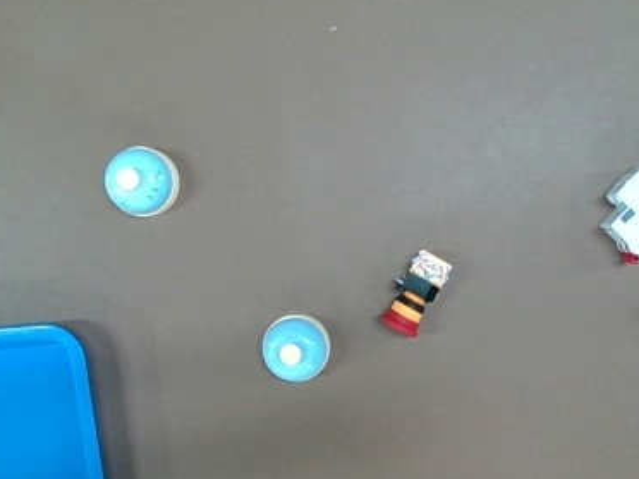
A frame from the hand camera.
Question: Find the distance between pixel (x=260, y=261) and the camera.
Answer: roughly 64.6cm

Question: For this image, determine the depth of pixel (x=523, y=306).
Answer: roughly 61.4cm

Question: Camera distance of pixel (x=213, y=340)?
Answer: roughly 65.4cm

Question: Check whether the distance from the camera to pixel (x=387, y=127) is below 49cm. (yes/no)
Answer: no

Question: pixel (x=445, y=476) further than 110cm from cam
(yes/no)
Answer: no

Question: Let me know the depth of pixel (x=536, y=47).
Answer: roughly 60.8cm

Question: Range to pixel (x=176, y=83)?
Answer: roughly 65.2cm

